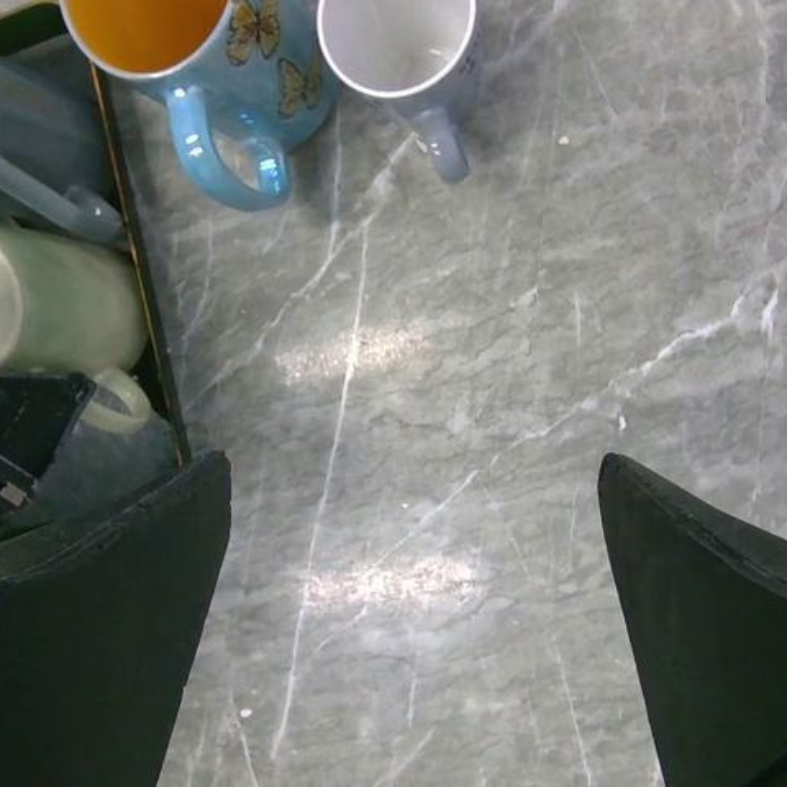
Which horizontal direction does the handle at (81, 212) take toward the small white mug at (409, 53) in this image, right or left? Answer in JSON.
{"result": "right"}
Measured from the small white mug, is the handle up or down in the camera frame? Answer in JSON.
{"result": "down"}
